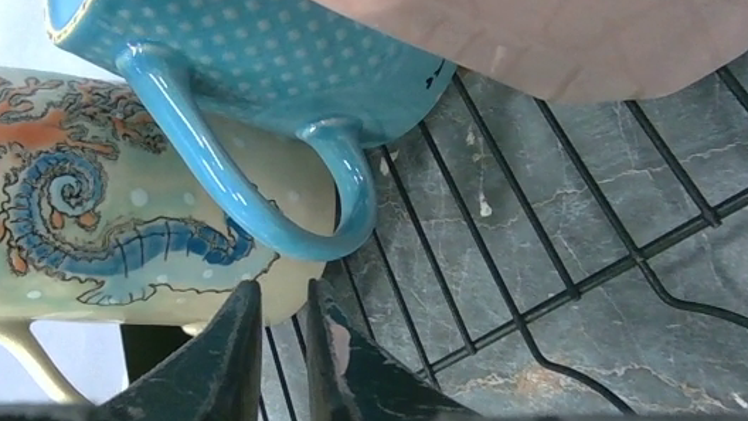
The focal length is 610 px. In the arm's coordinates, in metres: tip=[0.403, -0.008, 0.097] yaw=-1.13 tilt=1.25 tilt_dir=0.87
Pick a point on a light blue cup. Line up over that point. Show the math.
Light blue cup: pixel (220, 46)
Spot straight below the gripper: (481, 284)
Offset right in the image ≈ -0.002 m
Offset up in the image ≈ 0.057 m
Image right, in the arm's axes = (cos(yaw), sin(yaw)) = (cos(-1.13), sin(-1.13)) = (0.427, -0.904)
Image up, in the arm's axes = (-sin(yaw), cos(yaw)) = (0.904, 0.427)
Move = offset right · image right + offset up · image up = -0.002 · (0.427, -0.904) + 0.057 · (0.904, 0.427) = (0.051, 0.026) m
New position = tip + move = (0.403, -0.008) + (0.051, 0.026) = (0.454, 0.018) m
Length of the move = √(0.051² + 0.026²) = 0.057 m
Already lined up (within 0.02 m)? 0.057 ≥ 0.02, so no
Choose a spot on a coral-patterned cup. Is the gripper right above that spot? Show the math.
Coral-patterned cup: pixel (40, 216)
Spot straight below the gripper: (481, 284)
Offset right in the image ≈ -0.052 m
Offset up in the image ≈ 0.019 m
Image right, in the arm's axes = (cos(yaw), sin(yaw)) = (cos(-1.13), sin(-1.13)) = (0.427, -0.904)
Image up, in the arm's axes = (-sin(yaw), cos(yaw)) = (0.904, 0.427)
Move = offset right · image right + offset up · image up = -0.052 · (0.427, -0.904) + 0.019 · (0.904, 0.427) = (-0.005, 0.055) m
New position = tip + move = (0.403, -0.008) + (-0.005, 0.055) = (0.398, 0.047) m
Length of the move = √((-0.005)² + 0.055²) = 0.055 m
Lined up (within 0.02 m)? 0.055 ≥ 0.02, so no
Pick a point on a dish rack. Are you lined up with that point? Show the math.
Dish rack: pixel (437, 251)
Spot straight below the gripper: (481, 284)
Offset right in the image ≈ -0.017 m
Offset up in the image ≈ 0.013 m
Image right, in the arm's axes = (cos(yaw), sin(yaw)) = (cos(-1.13), sin(-1.13)) = (0.427, -0.904)
Image up, in the arm's axes = (-sin(yaw), cos(yaw)) = (0.904, 0.427)
Move = offset right · image right + offset up · image up = -0.017 · (0.427, -0.904) + 0.013 · (0.904, 0.427) = (0.004, 0.021) m
New position = tip + move = (0.403, -0.008) + (0.004, 0.021) = (0.407, 0.013) m
Length of the move = √(0.004² + 0.021²) = 0.021 m
Lined up (within 0.02 m)? 0.021 ≥ 0.02, so no
